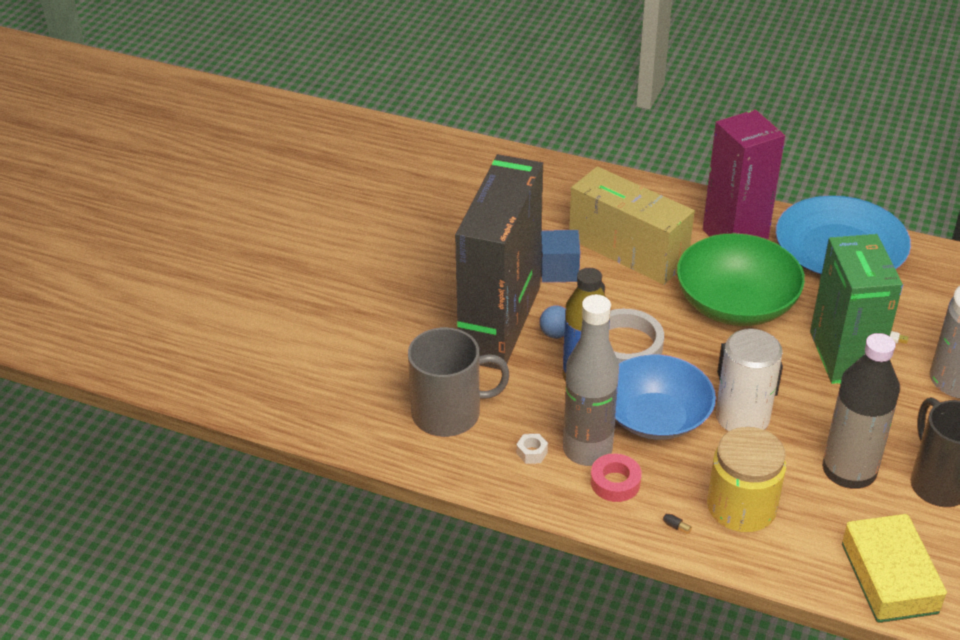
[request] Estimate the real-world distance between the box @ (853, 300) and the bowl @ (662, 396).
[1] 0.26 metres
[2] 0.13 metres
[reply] 1
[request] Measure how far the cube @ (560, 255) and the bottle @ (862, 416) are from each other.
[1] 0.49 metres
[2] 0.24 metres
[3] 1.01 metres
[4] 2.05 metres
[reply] 1
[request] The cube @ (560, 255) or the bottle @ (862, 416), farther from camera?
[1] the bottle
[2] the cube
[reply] 2
